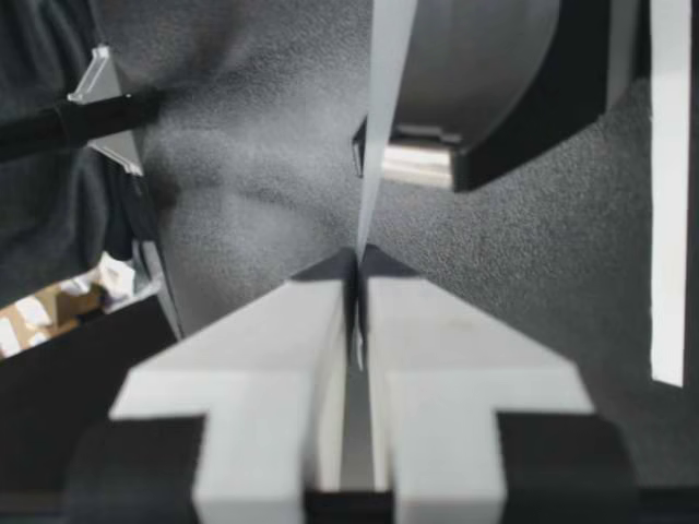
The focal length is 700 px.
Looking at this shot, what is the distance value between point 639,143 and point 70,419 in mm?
1695

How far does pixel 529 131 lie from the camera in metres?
0.15

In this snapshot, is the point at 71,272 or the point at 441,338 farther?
the point at 71,272

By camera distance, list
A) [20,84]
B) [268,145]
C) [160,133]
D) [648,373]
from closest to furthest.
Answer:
[648,373]
[268,145]
[160,133]
[20,84]

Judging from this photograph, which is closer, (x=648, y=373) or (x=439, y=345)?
(x=439, y=345)

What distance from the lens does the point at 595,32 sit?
0.504 feet

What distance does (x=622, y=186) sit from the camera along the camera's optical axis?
192 mm

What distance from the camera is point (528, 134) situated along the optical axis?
15.1 cm

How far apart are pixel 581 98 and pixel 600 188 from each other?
0.04 metres

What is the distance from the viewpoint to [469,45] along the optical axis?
0.15m

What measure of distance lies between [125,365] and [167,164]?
1454 mm

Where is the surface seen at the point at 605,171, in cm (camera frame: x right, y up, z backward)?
(7.2, 2.8, -19.4)

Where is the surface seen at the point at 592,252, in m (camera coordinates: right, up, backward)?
(0.073, 0.006, -0.206)

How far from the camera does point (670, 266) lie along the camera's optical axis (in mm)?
189

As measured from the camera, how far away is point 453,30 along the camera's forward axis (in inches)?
6.14

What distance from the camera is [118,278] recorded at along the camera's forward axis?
5.962 feet

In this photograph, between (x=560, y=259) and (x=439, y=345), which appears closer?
(x=439, y=345)

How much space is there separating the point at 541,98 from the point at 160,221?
30.1 cm

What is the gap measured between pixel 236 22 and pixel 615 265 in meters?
0.19

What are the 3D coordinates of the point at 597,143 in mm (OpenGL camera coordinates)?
(70, 36, -193)

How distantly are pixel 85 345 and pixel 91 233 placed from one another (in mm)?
1123

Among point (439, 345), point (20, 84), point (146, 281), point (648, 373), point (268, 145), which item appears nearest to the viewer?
point (439, 345)

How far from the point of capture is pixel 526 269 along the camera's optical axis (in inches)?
8.88
